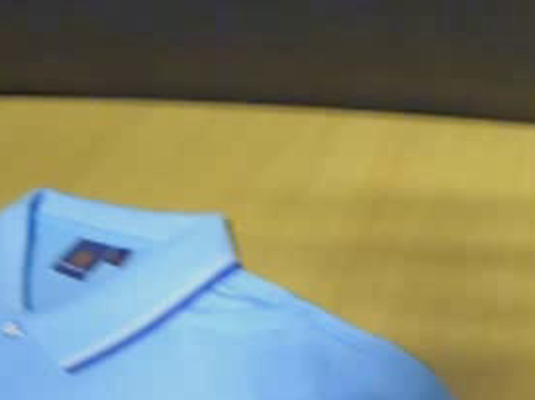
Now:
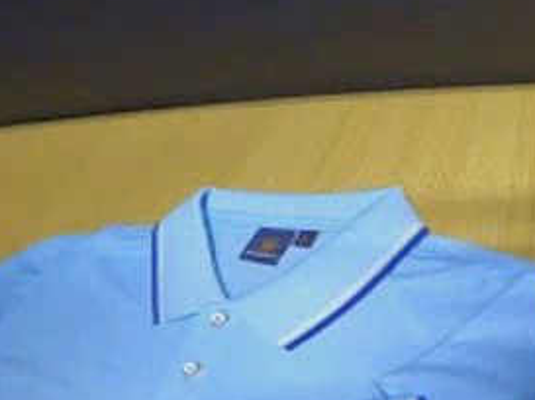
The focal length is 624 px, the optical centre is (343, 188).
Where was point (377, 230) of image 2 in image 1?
[188, 258]
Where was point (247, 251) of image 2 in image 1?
[60, 262]
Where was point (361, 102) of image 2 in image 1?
[221, 116]
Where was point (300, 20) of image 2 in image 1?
[163, 23]
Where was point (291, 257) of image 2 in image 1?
[98, 274]
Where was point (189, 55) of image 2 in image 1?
[56, 48]
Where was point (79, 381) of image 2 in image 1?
out of view
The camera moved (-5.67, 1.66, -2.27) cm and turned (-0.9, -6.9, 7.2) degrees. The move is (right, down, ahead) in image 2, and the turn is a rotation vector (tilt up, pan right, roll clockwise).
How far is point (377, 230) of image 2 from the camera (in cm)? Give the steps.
Match in image 1: (188, 258)
Lens distortion: too large to triangulate
Depth ~ 34.5 cm
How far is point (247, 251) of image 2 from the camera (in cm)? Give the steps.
Match in image 1: (60, 262)
Lens distortion: too large to triangulate
Depth ~ 37.2 cm
